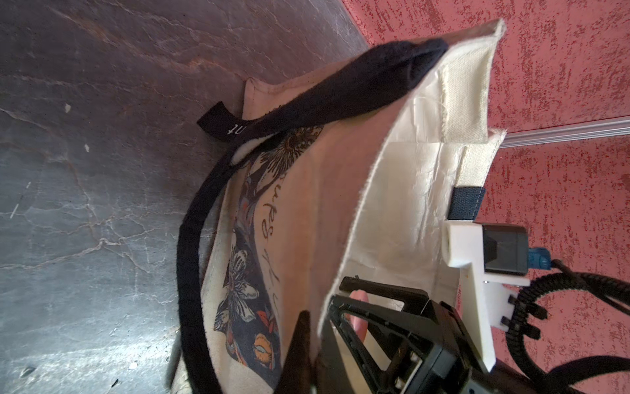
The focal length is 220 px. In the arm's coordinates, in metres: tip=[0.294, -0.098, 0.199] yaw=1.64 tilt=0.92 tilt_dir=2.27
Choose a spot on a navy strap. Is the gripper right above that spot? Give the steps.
Navy strap: at (190, 239)
Going straight down, the gripper lands at: (286, 306)
Gap right in the picture ≈ 0.010 m (measured parallel to the ground, though from here the point appears left of the landing spot)
Gap up in the picture ≈ 0.011 m
Picture right, in the arm's axes = (cos(yaw), sin(yaw)) = (cos(1.64), sin(1.64)) = (-0.069, 0.998)
Picture up, in the arm's axes = (-sin(yaw), cos(yaw)) = (-0.998, -0.069)
Move = gap right × picture right + gap up × picture up = 0.010 × (-0.069, 0.998) + 0.011 × (-0.998, -0.069) = (-0.012, 0.009) m
Target = tip + move = (0.294, -0.098) + (-0.012, 0.009) = (0.282, -0.089) m
Distance to move = √((-0.012)² + 0.009²) = 0.015 m
Lined up (within 0.02 m)? 0.015 < 0.02, so yes
